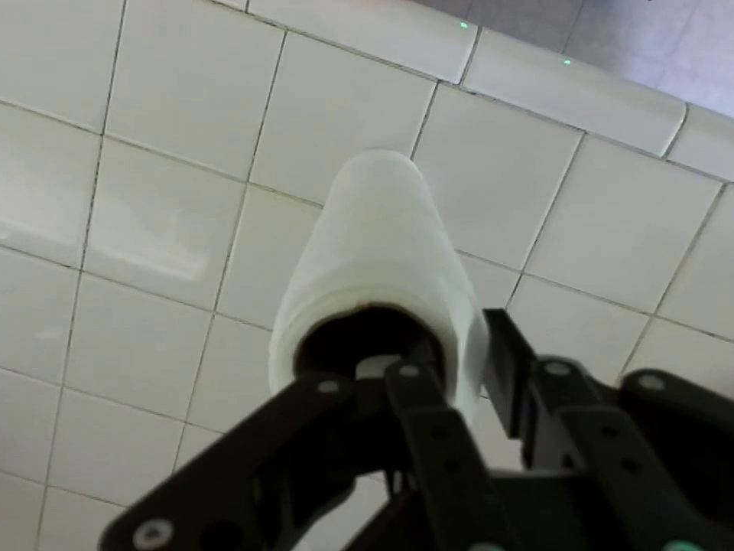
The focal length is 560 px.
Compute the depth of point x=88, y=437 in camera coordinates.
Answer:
approx. 20.1 inches
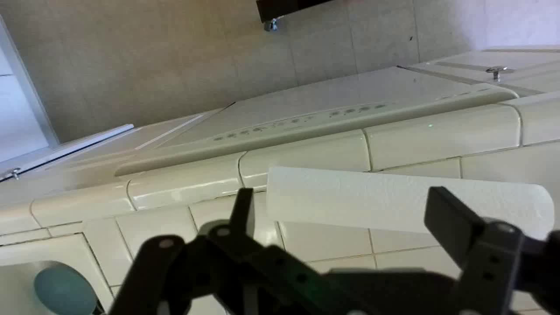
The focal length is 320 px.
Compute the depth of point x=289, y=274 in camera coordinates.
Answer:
approx. 3.4 inches
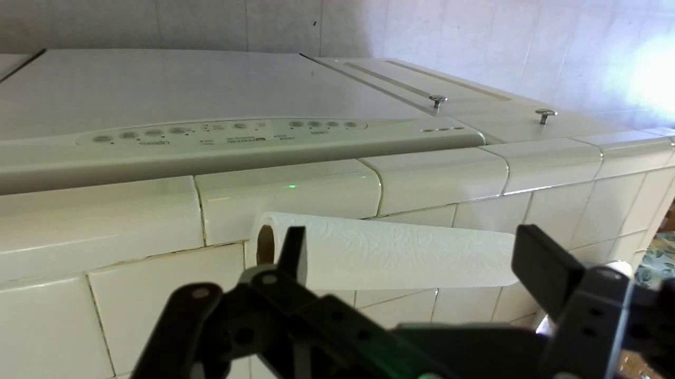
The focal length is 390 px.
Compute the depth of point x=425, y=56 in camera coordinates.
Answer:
approx. 54.8 inches
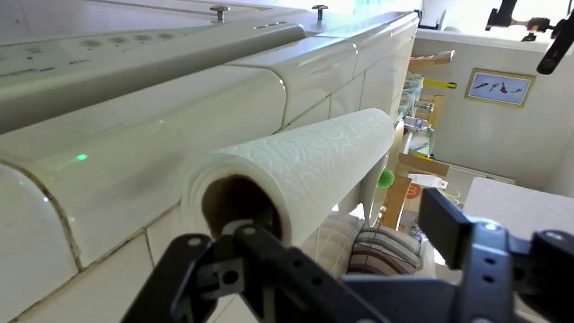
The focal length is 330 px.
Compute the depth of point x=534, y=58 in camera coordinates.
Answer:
approx. 122.3 inches
